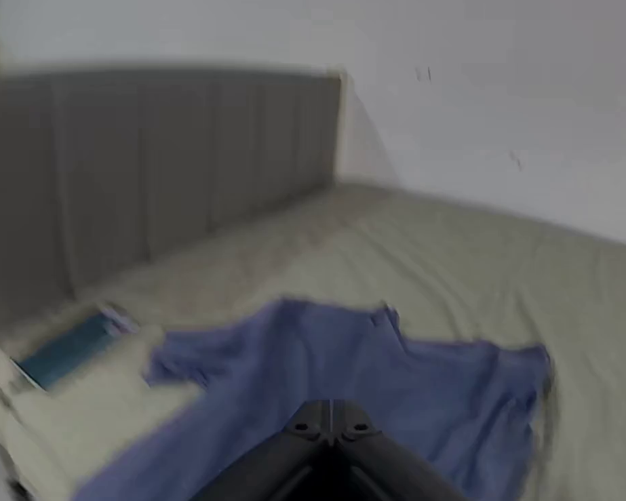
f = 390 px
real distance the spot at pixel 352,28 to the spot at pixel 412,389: 46 inches
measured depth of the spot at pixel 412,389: 16 inches
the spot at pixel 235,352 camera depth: 16 inches
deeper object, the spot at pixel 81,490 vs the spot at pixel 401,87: the spot at pixel 401,87
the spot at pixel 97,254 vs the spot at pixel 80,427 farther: the spot at pixel 97,254
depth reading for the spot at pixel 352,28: 45 inches
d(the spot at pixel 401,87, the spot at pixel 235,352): 41 inches
